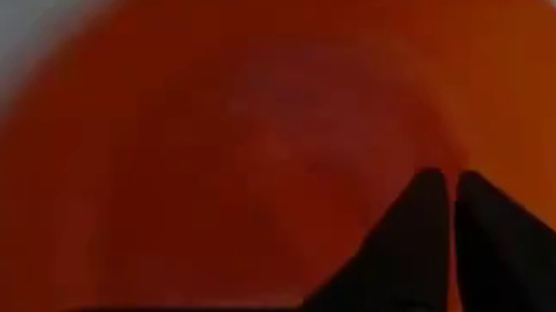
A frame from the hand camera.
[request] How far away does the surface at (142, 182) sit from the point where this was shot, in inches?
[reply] 5.0 in.
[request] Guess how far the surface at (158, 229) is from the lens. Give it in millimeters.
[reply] 128 mm.
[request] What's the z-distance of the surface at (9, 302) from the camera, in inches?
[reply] 4.9 in.
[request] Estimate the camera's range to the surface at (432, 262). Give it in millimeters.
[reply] 69 mm.
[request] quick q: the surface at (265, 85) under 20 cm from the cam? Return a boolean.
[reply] True
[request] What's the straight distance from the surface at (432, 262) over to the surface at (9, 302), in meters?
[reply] 0.090 m.
